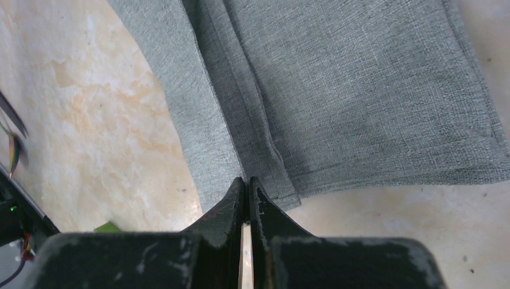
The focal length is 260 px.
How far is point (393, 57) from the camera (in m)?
0.119
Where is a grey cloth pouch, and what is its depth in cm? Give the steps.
Pixel: (326, 93)
Edges: (168, 105), (492, 105)
Size in the image = 492 − 168 = 324 px
True size ≈ 18.5 cm
Depth = focal length × true size ÷ size in the image = 260 × 18.5 ÷ 324 = 14.8 cm
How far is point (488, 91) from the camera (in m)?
0.105
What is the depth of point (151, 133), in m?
0.226
